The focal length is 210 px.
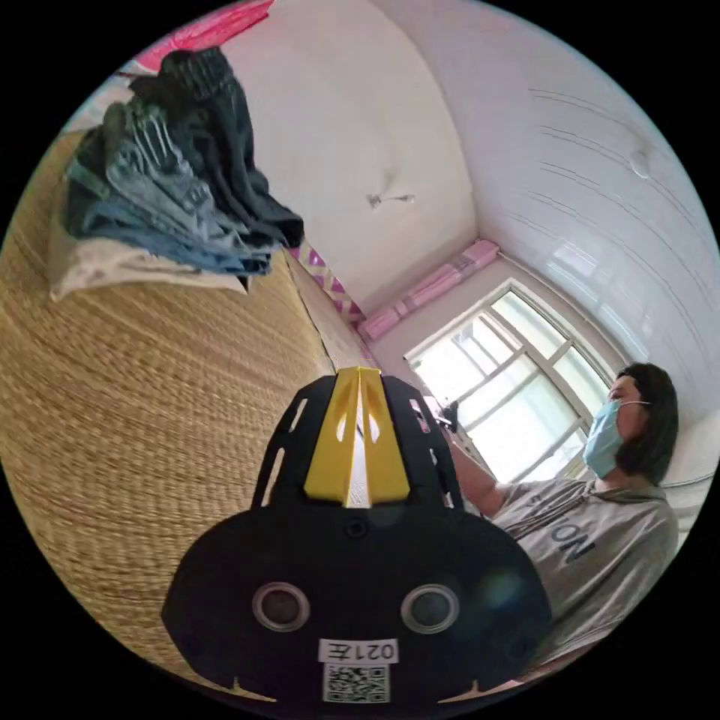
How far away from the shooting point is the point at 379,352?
2564 mm

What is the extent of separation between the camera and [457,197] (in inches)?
73.57

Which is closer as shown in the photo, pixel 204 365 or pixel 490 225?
pixel 204 365

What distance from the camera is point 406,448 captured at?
0.248ft

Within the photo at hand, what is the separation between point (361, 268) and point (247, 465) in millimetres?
2336

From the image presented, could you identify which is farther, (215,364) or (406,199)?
(406,199)

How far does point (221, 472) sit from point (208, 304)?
0.813ft

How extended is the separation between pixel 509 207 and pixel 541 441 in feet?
8.357

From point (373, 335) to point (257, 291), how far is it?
2.154 metres

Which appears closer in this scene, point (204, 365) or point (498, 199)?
point (204, 365)

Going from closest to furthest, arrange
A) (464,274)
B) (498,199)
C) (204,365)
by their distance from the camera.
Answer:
(204,365), (498,199), (464,274)

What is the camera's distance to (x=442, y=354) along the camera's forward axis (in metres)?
2.428

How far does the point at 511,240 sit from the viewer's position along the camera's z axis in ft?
6.404

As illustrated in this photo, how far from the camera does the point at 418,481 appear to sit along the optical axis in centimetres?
6.4

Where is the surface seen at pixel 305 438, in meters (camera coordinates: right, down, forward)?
(-0.022, 0.028, 0.079)

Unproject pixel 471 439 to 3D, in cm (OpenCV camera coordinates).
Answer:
(111.5, 74.3, 191.4)

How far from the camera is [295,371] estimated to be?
16.53 inches

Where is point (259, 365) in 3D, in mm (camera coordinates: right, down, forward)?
(-163, -1, 314)

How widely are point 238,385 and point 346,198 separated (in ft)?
6.559

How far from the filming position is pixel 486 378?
6.888 feet

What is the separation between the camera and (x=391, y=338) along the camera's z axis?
256.6cm

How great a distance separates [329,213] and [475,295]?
6.284 feet

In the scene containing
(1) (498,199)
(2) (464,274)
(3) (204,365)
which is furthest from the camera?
(2) (464,274)
